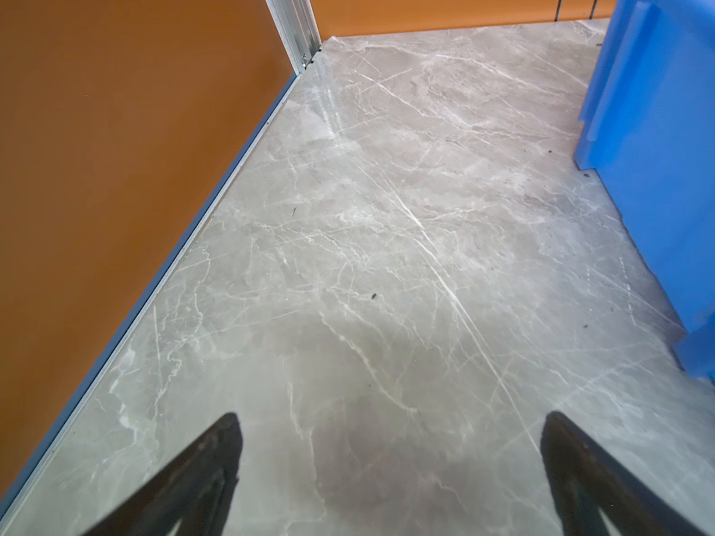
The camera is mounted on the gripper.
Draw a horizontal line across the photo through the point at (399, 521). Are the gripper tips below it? no
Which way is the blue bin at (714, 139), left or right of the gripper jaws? right
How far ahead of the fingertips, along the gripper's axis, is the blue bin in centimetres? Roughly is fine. 7 cm
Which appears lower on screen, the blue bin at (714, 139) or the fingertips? the fingertips
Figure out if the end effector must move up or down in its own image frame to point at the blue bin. up
